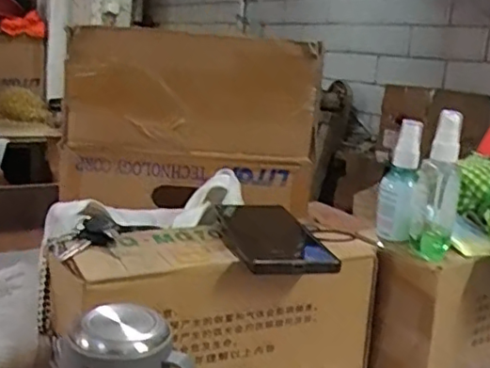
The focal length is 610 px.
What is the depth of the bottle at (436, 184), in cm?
57.3
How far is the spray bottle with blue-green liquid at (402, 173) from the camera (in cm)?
60.8
